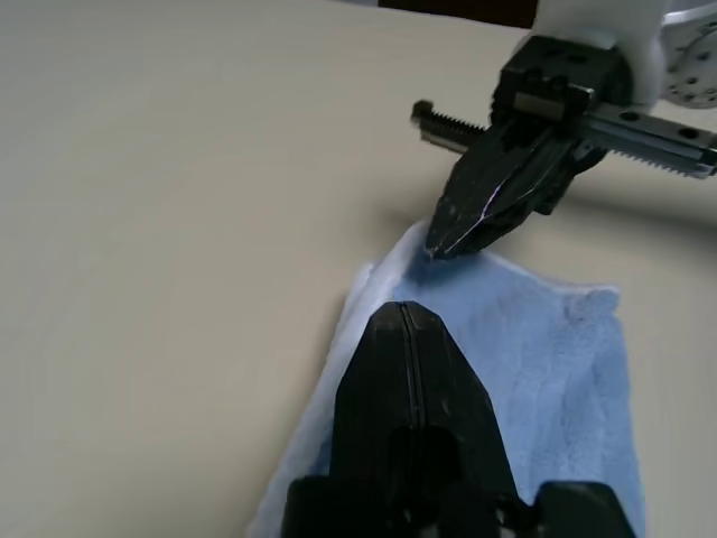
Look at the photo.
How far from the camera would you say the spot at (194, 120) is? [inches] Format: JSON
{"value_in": 13.2}
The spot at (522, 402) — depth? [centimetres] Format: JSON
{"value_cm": 17.9}
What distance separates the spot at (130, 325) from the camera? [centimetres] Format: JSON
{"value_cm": 20.2}
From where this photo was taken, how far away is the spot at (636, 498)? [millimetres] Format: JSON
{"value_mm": 162}
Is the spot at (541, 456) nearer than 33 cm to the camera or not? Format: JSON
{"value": true}
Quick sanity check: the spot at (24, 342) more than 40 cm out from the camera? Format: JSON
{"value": false}
